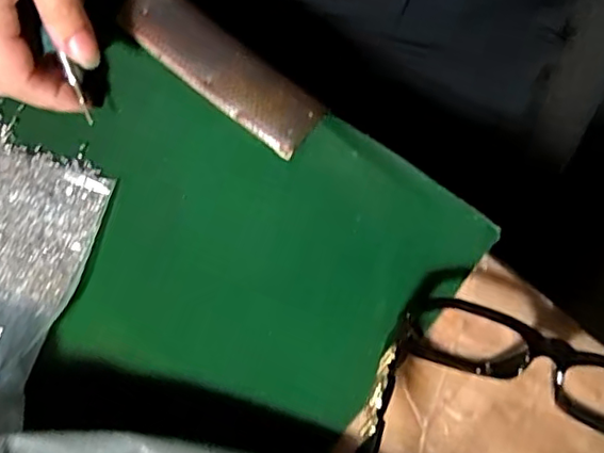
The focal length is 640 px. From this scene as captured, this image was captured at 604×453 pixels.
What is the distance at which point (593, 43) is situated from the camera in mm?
600

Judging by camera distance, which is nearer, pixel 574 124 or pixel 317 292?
pixel 317 292

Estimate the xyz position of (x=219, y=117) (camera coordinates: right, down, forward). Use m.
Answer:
(-0.043, -0.057, 0.326)

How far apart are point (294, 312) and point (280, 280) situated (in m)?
0.017

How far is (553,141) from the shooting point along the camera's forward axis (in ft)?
1.966

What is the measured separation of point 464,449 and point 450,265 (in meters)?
0.086

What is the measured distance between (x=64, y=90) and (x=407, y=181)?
17.4 centimetres

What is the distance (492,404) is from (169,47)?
23.9cm

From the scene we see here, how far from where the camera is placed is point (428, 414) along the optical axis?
32.2 cm

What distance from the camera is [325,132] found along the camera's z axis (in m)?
0.327

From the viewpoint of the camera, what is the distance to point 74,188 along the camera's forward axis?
31.6 centimetres

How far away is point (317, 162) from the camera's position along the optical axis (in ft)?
1.068

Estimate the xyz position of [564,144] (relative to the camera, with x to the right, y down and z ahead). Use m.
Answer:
(0.240, -0.078, 0.607)

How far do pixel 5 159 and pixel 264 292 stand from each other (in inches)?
5.76

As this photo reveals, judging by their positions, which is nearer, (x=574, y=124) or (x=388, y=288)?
(x=388, y=288)

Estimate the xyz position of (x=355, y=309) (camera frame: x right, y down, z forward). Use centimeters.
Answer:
(2.5, 4.0, 32.3)

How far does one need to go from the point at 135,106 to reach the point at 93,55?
0.133ft

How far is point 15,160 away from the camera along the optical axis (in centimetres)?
31.5

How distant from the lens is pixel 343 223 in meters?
0.327

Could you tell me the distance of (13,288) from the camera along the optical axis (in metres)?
0.306

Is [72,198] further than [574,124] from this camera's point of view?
No
